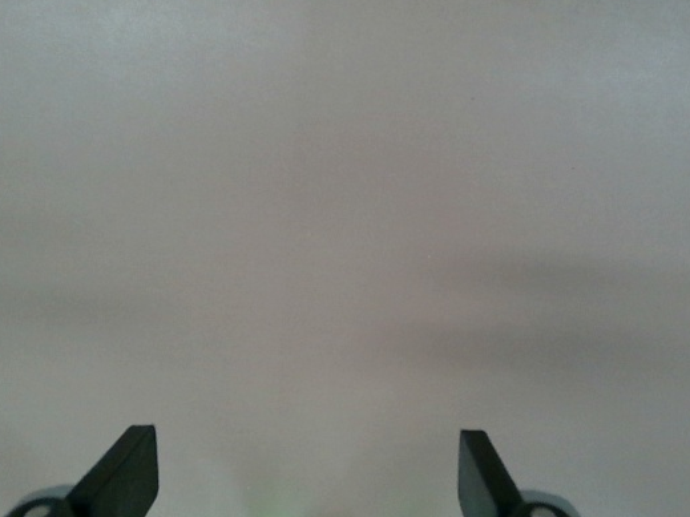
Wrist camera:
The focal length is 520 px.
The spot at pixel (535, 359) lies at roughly 59.3 cm from the camera.
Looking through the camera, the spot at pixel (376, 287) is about 57.5 cm away.
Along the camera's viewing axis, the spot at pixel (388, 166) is 53.9 cm out.
